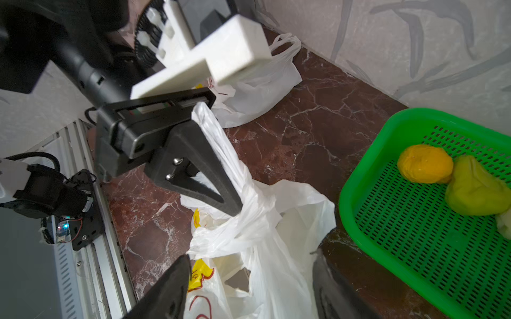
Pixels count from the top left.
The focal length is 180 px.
- quick check: the printed white bag at pixel (245, 100) left or right of the tool tip
Reply in plain English.
- The printed white bag at pixel (245, 100) is positioned to the gripper's left.
- Is the printed white bag at pixel (245, 100) still farther away than 0.2 m along the line the tool tip is pointing?
- yes
